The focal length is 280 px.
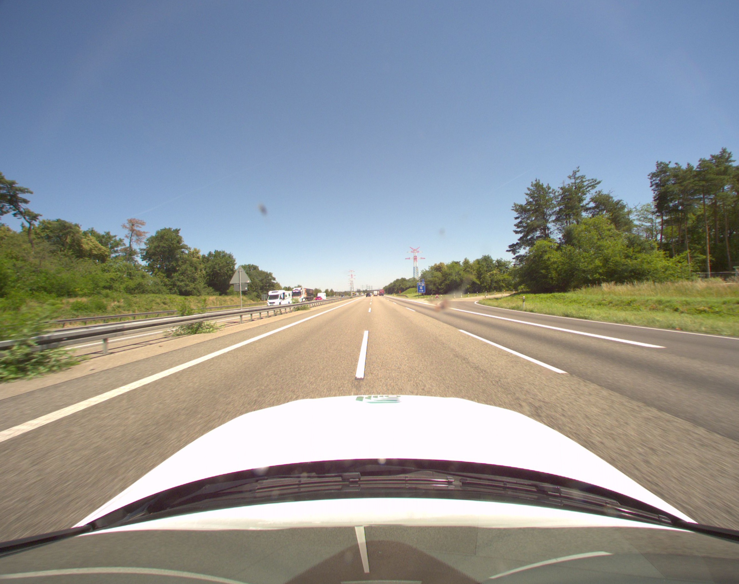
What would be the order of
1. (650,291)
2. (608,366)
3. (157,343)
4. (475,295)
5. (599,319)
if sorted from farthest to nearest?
(475,295) → (650,291) → (599,319) → (157,343) → (608,366)

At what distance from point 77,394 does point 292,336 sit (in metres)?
5.95

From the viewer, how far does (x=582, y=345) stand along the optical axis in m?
7.49

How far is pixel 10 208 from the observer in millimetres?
42795

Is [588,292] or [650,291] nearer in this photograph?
[650,291]

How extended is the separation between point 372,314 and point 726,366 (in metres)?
15.9

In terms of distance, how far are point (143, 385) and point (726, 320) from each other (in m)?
20.1

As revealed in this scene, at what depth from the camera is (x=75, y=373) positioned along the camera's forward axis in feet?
18.2

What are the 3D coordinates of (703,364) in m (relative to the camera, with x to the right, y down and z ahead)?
(6.49, 1.45, 5.45)

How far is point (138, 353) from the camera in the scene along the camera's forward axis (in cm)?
734

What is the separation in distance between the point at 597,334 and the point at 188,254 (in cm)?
8457

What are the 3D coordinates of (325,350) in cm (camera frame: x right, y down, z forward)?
(-131, 159, 737)

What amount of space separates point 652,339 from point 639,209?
65.6 metres

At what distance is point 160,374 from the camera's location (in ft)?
17.3

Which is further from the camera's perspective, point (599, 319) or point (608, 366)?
point (599, 319)

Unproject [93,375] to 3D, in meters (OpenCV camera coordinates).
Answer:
(-5.43, 1.62, 5.34)

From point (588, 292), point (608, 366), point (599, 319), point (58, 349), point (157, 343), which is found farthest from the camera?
point (588, 292)

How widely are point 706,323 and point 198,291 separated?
282 feet

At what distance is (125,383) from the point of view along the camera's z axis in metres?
4.82

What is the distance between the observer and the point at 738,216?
41.6 m

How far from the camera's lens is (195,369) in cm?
565

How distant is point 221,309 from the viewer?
14.5 metres

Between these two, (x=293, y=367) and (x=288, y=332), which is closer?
(x=293, y=367)
